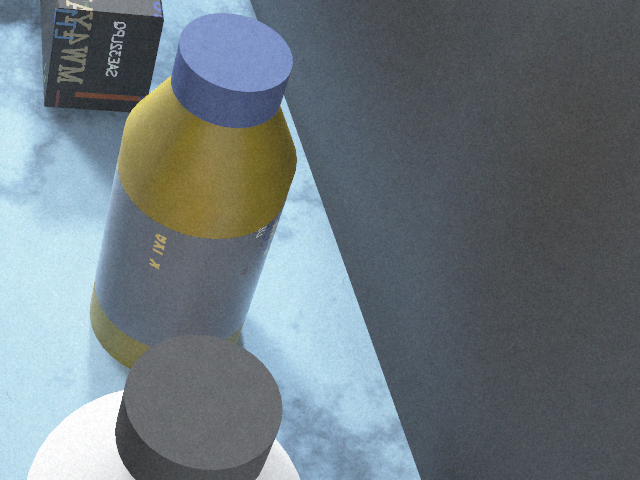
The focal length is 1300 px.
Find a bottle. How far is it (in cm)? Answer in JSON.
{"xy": [196, 191], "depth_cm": 34.4}
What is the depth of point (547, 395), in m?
0.330
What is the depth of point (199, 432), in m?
0.238
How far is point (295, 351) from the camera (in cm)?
42.4
